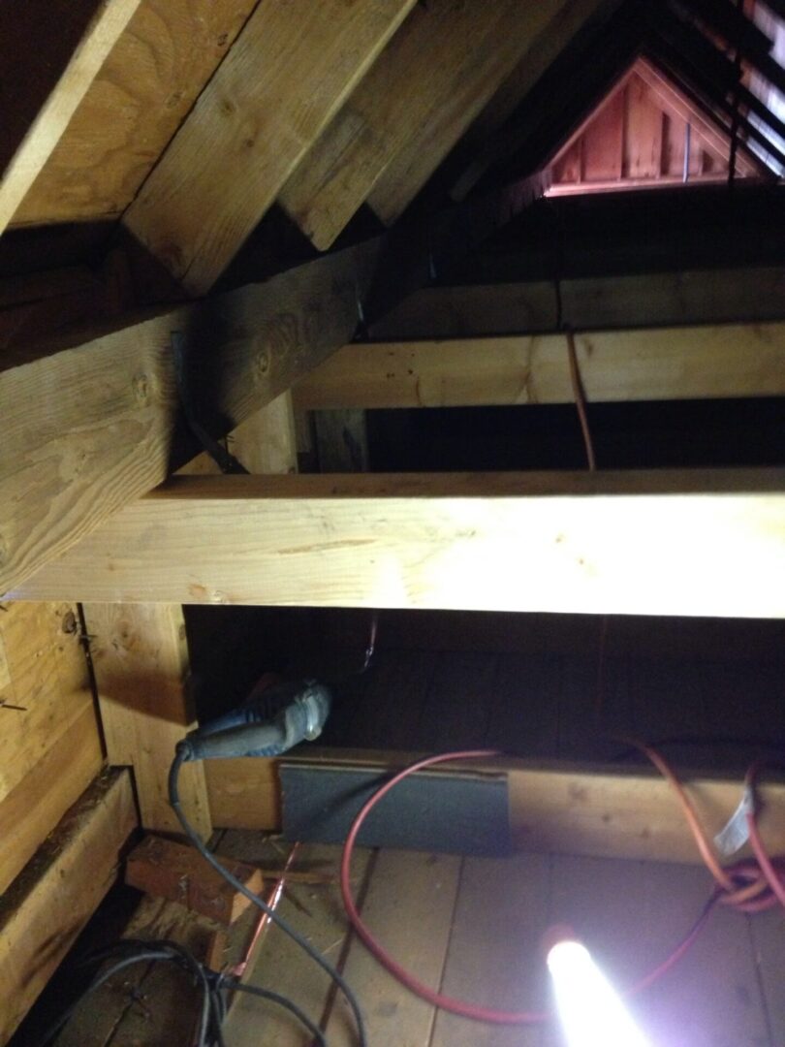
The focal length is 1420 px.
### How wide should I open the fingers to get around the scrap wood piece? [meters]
About 0.08 m.

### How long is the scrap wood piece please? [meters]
About 0.19 m.

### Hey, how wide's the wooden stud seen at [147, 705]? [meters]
About 0.13 m.

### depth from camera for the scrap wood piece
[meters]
About 2.07 m.

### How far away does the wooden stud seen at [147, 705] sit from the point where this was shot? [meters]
About 2.11 m.

